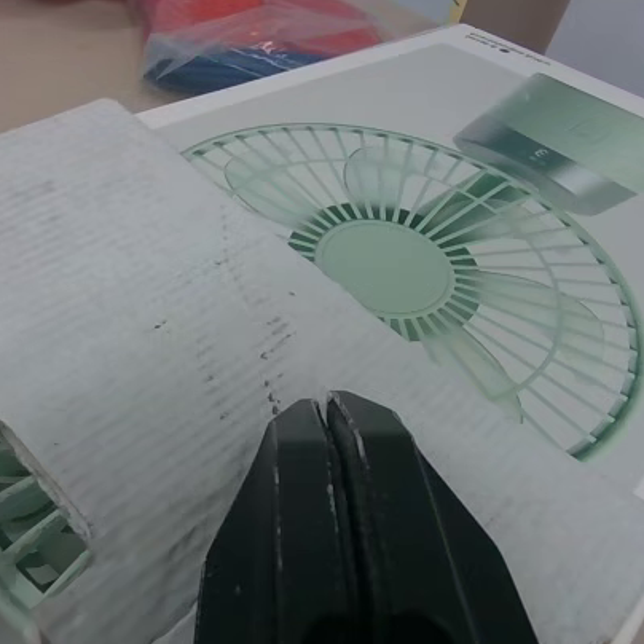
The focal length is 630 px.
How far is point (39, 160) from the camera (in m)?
0.14
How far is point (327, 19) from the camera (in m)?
0.38
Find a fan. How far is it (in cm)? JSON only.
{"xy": [482, 273], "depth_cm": 14.0}
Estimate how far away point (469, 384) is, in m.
0.12
